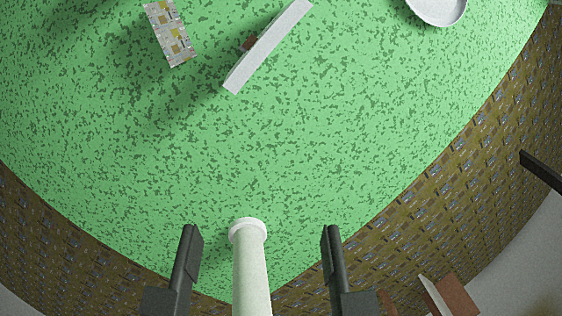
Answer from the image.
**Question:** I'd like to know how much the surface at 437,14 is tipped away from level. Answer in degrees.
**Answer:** 2 degrees

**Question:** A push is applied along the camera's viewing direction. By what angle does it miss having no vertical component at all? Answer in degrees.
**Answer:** 61 degrees

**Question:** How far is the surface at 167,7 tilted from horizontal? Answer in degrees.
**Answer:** 60 degrees

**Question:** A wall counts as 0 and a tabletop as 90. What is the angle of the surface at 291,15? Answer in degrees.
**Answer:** 90 degrees

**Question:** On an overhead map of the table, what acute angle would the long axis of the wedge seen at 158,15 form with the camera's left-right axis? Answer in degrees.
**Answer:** 69 degrees

